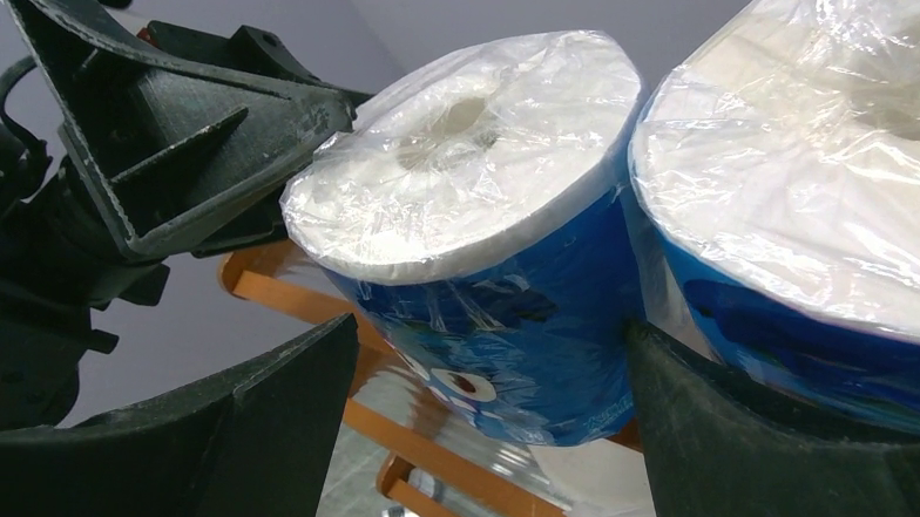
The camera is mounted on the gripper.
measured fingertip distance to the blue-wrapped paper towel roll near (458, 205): 4.4 cm
